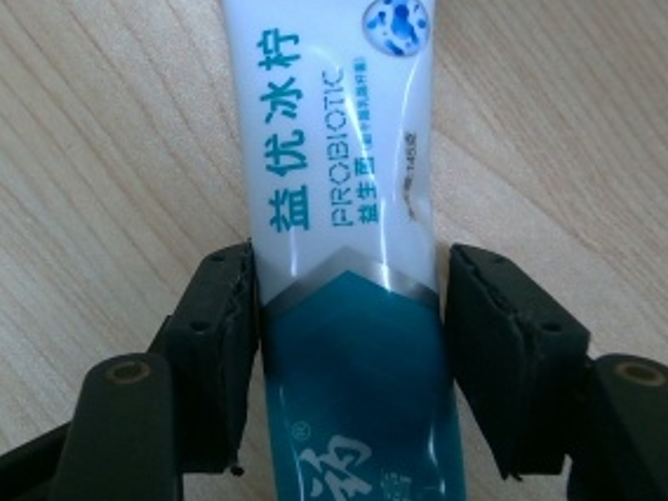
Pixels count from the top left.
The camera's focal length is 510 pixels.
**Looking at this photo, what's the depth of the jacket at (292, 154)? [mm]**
I don't see the jacket anywhere in the frame.

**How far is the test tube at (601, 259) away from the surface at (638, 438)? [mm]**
I can't spot any test tube.

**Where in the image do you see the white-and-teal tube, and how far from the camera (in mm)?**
(346, 262), 77 mm

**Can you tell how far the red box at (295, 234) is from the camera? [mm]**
I don't see any red box in this image.

